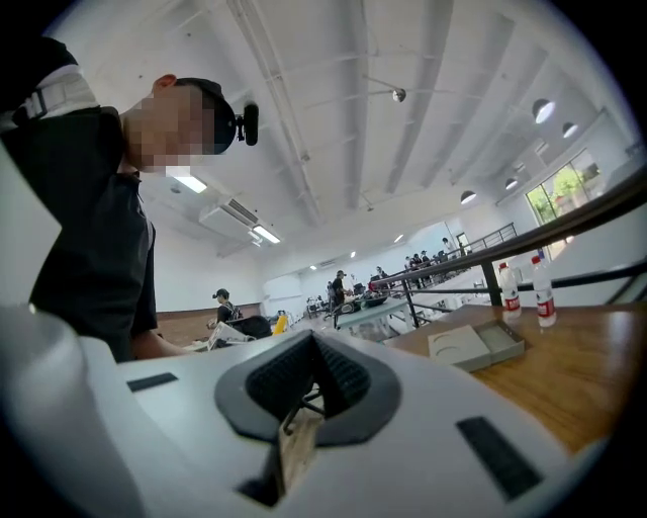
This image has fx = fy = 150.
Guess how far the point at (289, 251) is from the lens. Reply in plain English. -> From the lens, the point at (289, 251) is about 5.19 metres away.
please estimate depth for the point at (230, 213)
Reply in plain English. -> From where the picture was taken, the point at (230, 213) is about 2.44 metres away.
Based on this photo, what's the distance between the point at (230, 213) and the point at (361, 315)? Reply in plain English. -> In the real scene, the point at (230, 213) and the point at (361, 315) are separated by 2.62 metres, point to point.
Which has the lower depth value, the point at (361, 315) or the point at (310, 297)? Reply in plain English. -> Looking at the point at (361, 315) and the point at (310, 297), the camera sits closer to the point at (361, 315).
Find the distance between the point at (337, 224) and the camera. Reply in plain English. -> The point at (337, 224) appears at a camera distance of 4.97 metres.
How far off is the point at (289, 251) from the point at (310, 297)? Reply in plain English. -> The segment joining the point at (310, 297) and the point at (289, 251) has a length of 1.96 metres.
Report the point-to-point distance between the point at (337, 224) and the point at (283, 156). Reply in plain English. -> Measured point to point, the point at (337, 224) and the point at (283, 156) are 2.94 metres apart.
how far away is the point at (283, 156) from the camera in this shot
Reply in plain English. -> In this image, the depth of the point at (283, 156) is roughly 2.42 metres.
